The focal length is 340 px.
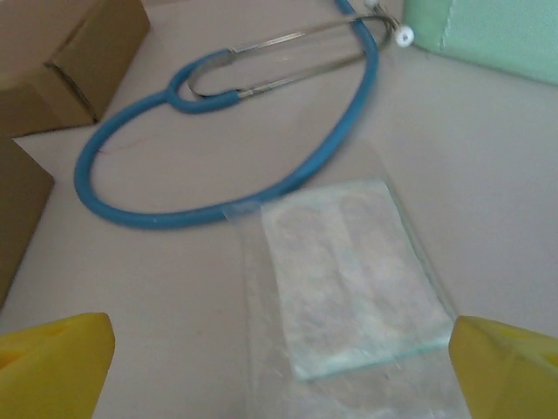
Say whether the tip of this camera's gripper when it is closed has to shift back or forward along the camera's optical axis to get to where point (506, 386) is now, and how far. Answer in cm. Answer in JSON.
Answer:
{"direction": "back", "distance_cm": 2.1}

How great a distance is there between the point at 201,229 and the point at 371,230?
91 millimetres

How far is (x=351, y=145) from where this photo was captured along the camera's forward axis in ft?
0.664

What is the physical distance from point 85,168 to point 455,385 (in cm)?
24.5

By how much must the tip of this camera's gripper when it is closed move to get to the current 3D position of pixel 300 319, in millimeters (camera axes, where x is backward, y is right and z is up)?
(-53, 9, -13)

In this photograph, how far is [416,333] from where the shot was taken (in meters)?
0.135

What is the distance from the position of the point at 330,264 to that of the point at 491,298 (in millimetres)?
67

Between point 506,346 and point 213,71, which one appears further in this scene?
point 213,71

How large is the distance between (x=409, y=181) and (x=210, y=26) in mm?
255

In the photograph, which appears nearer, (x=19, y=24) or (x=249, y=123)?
(x=249, y=123)

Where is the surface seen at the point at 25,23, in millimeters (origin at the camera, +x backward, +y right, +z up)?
(-284, -210, 156)

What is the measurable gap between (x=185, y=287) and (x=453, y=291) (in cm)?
12.4

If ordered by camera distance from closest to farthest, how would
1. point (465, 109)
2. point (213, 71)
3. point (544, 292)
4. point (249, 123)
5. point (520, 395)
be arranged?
point (520, 395) → point (544, 292) → point (465, 109) → point (249, 123) → point (213, 71)

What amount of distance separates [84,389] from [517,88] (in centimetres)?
25.2

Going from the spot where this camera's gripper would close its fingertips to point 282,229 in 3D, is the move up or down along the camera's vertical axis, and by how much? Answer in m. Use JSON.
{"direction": "up", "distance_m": 0.024}

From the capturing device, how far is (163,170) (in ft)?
0.736

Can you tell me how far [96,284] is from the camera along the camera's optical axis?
0.603 ft

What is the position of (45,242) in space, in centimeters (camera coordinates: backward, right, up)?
(-20.9, -14.3, -2.0)

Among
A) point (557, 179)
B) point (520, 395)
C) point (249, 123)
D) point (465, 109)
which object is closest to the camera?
point (520, 395)

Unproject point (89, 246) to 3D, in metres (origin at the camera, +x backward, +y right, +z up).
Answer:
(-0.200, -0.111, -0.022)

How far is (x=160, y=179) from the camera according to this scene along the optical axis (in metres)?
0.220

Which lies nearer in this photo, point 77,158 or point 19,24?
point 77,158

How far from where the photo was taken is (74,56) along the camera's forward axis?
24.8 centimetres

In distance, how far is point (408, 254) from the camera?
0.497 feet

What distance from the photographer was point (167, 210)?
203 mm

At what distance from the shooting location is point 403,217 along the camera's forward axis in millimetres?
167

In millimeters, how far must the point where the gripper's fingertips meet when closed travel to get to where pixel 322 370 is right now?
53
